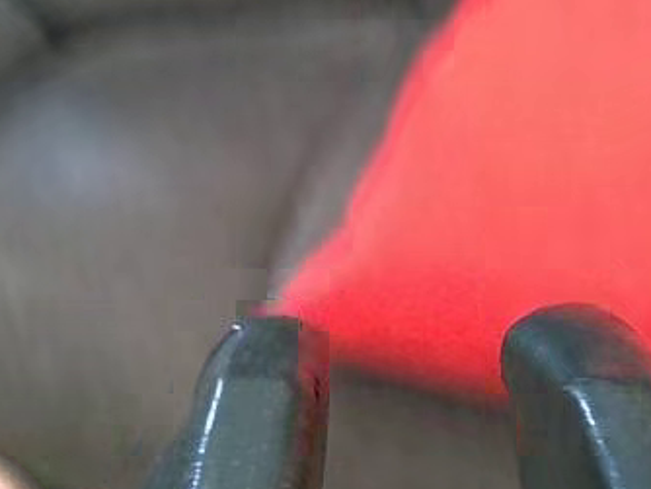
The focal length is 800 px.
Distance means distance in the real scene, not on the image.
If I drew a straight line from point (65, 129) to point (36, 123), how long would it be?

4.8 centimeters.

Where along the depth axis is point (36, 123), counting from the camera?

81.0 centimeters.

If you measured from the camera, would point (65, 129) or point (536, 113) be closer?

Point (536, 113).

Given point (605, 484) and point (396, 213), return the one farther from the camera.

Point (396, 213).

Quick one: depth of point (110, 236)?

61.2 centimeters.

Judging from the image, how far is point (110, 236) from point (84, 310)?

6.2 centimeters.

